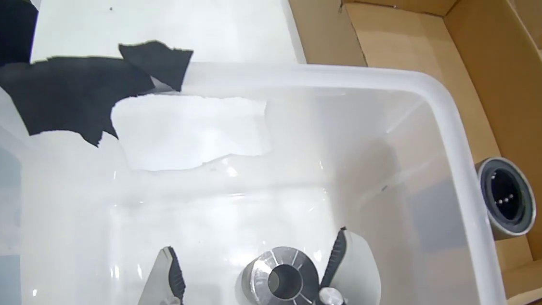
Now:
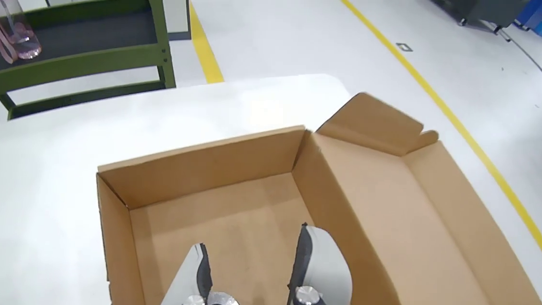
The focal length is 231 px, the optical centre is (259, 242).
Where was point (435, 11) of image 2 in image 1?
out of view
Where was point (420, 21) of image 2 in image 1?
out of view
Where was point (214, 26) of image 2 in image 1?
out of view
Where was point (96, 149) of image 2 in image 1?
out of view
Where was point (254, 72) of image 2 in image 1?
out of view
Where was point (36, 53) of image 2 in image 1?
out of view
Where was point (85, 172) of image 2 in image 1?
out of view
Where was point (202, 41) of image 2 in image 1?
out of view
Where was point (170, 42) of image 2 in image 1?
out of view
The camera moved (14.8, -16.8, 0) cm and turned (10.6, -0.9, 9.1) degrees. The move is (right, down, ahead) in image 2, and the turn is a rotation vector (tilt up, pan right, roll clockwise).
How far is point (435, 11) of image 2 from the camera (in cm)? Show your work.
In image 1: out of view, so can't triangulate
Depth by eye ≈ 205.7 cm
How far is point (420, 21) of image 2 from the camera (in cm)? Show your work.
In image 1: out of view, so can't triangulate
Depth by eye ≈ 187.9 cm
